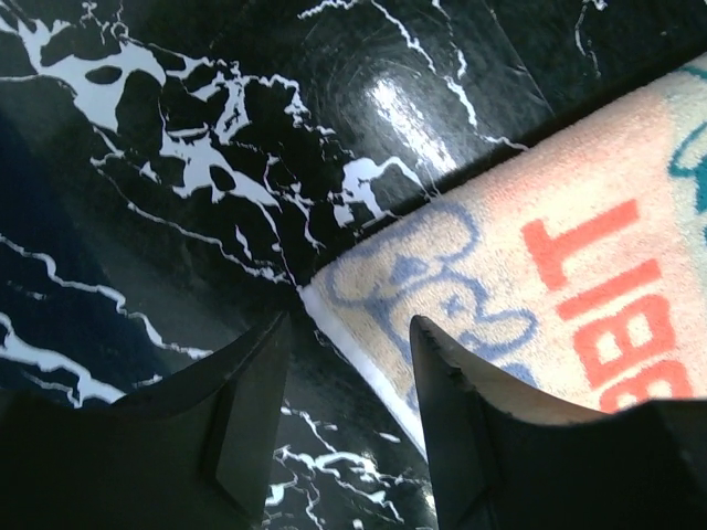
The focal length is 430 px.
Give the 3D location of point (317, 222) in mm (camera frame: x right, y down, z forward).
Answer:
(-13, -16, 149)

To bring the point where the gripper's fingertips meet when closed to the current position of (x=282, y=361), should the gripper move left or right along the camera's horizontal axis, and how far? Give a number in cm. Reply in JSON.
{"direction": "left", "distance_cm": 2.0}

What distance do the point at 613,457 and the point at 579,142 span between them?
5.10 inches

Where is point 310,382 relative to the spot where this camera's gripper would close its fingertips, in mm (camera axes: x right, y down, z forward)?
(-16, 27, 28)

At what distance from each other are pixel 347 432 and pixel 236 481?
0.112 m

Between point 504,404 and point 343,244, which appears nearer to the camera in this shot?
point 504,404

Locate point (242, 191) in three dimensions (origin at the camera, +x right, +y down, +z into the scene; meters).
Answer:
(-0.037, -0.026, 0.142)

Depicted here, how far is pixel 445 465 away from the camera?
0.297 ft

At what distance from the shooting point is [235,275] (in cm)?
15.4

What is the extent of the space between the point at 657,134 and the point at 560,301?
2.57 inches

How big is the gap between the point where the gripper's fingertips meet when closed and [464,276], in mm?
45

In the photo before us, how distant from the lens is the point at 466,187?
14.3 centimetres

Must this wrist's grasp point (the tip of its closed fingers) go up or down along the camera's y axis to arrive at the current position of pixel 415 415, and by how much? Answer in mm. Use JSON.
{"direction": "down", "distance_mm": 43}

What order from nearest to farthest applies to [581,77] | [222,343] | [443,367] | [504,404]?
1. [504,404]
2. [443,367]
3. [581,77]
4. [222,343]

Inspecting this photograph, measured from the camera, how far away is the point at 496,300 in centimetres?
16.1

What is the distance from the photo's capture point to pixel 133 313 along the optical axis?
6.10 inches

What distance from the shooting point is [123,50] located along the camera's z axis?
0.121m

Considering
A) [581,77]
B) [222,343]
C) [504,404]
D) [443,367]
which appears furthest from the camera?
[222,343]

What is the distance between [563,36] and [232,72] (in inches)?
4.07

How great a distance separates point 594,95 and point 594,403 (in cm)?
12.9

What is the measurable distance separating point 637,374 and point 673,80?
0.119 meters

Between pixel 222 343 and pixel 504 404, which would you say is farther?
pixel 222 343

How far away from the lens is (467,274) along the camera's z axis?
155 millimetres

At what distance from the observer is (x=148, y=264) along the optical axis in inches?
5.83

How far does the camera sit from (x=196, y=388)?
79mm

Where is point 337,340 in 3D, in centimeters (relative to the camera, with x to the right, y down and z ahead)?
(-0.7, 2.7, 16.3)

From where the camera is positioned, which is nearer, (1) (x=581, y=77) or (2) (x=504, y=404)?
(2) (x=504, y=404)
